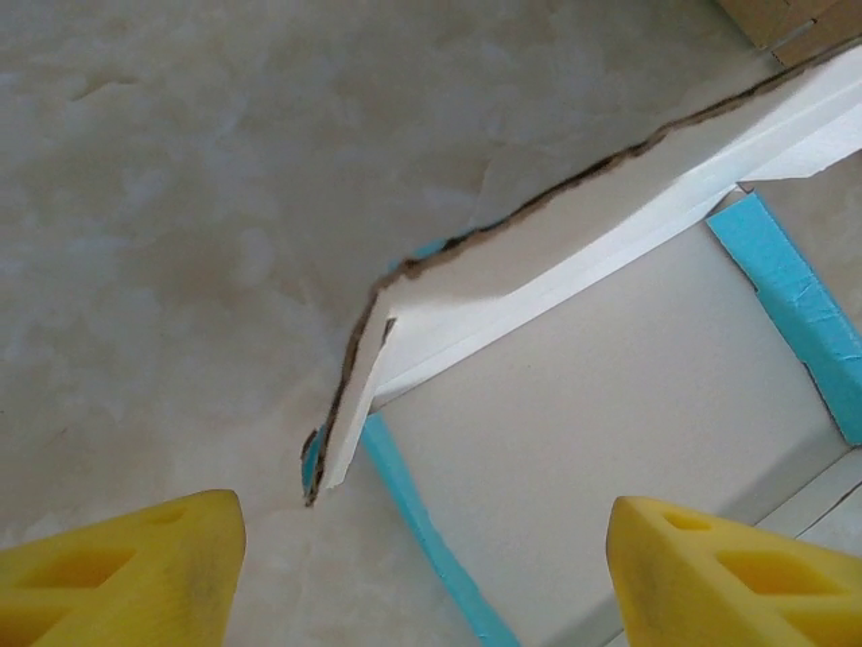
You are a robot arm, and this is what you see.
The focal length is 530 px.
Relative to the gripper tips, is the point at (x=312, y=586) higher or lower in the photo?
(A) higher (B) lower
B
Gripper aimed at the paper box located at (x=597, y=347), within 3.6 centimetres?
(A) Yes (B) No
B
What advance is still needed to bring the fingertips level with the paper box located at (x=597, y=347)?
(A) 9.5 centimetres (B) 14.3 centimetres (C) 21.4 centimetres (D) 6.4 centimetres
B
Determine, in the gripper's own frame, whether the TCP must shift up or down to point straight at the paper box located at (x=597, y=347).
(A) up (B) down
B
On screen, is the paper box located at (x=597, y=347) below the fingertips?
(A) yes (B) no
B
